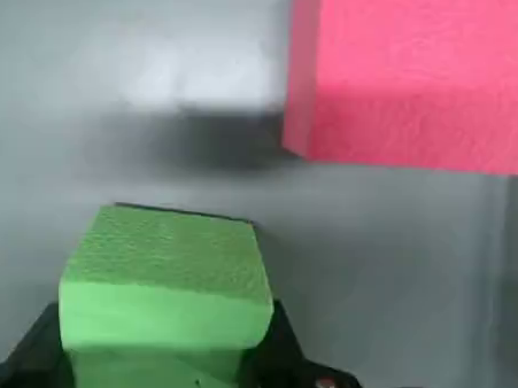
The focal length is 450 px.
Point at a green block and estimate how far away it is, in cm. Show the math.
Position in the image: (164, 295)
Edges: (60, 304), (257, 343)
Size in the image = √((257 - 60)² + (343 - 304)²) = 201 px
Physical size ≈ 5.3 cm
Depth = focal length · physical size / size in the image = 450 · 5.3 / 201 = 11.9 cm
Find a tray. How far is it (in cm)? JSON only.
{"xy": [37, 64], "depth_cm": 18.7}
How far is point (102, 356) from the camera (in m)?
0.119
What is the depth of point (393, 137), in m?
0.120
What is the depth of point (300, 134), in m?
0.142
